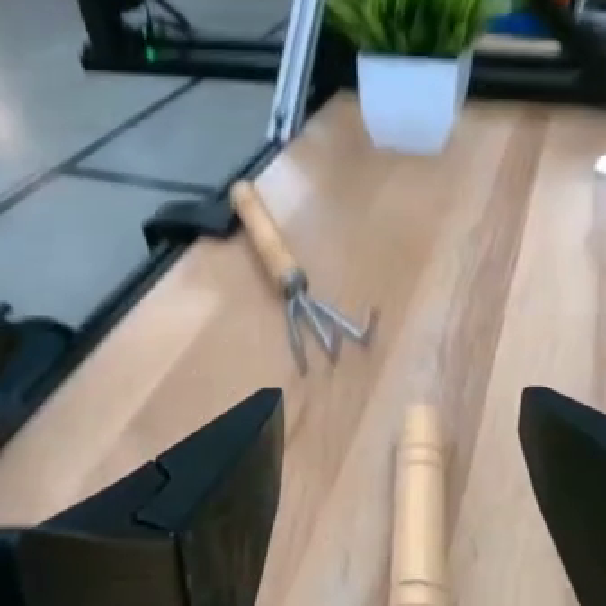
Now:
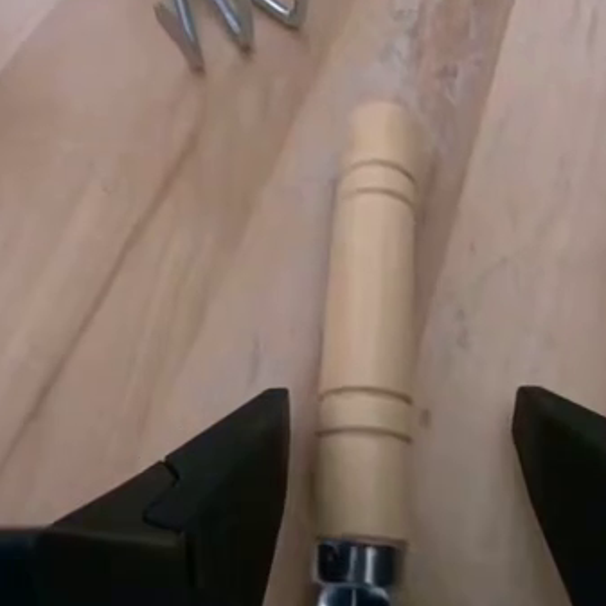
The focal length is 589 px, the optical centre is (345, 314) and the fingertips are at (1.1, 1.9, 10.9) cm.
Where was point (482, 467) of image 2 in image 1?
out of view
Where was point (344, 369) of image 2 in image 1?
[406, 569]
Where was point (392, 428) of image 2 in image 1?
out of view
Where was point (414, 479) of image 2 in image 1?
out of view
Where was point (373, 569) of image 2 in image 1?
out of view
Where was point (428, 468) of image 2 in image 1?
out of view
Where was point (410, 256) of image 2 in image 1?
[442, 502]
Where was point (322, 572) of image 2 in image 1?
out of view
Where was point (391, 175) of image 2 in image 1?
[430, 452]
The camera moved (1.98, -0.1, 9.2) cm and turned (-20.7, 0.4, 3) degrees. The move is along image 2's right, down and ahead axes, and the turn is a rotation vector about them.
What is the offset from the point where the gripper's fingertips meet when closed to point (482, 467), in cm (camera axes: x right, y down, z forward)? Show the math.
Match in image 1: out of view, so can't triangulate
Estimated depth ≈ 10.8 cm
Right of the camera = (x - centre x) · depth / focal length = (482 - 345) · 10.8 / 589 = 2.5 cm
Down from the camera = (y - centre y) · depth / focal length = (467 - 314) · 10.8 / 589 = 2.8 cm
From the fingertips = (right, down, depth) - fingertips = (2.5, 2.8, 10.8) - (1.1, 1.9, 10.9) = (1.4, 0.9, -0.1) cm
Between the fingers? yes
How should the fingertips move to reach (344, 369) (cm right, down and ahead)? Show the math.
Match in image 1: (406, 569)
Lens distortion: small
Without the rotation = (406, 569) rotated by (20.7, -0.4, -3) degrees = (404, 339)
Shift in x = 404 - 344 = 60 px
Pixels from centre = 404 - 345 = 59 px
Depth = (focal length · move right - pixels from centre · move ahead) / shift = (589 · 1.98 - 59 · 9.2) / 60 = (1166.22 - 542.8) / 60 = 623.42 / 60 = 10.4 cm
Right of the camera = (x - centre x) · depth / focal length = (344 - 345) · 10.4 / 589 = 0.0 cm
Down from the camera = (y - centre y) · depth / focal length = (369 - 314) · 10.4 / 589 = 1.0 cm
From the fingertips = (right, down, depth) - fingertips = (0.0, 1.0, 10.4) - (1.1, 1.9, 10.9) = (-1.1, -0.9, -0.5) cm
Between the fingers? yes
